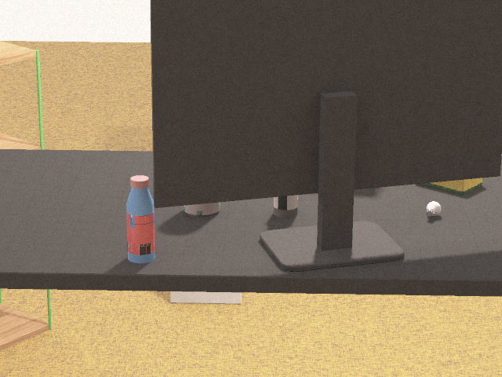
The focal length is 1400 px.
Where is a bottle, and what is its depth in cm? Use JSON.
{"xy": [140, 221], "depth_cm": 232.3}
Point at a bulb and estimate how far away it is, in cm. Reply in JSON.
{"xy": [433, 209], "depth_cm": 254.6}
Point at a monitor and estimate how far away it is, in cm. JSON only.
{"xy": [322, 108], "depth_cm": 230.5}
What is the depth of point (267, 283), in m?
2.304
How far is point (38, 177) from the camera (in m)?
2.745
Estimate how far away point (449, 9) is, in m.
2.323
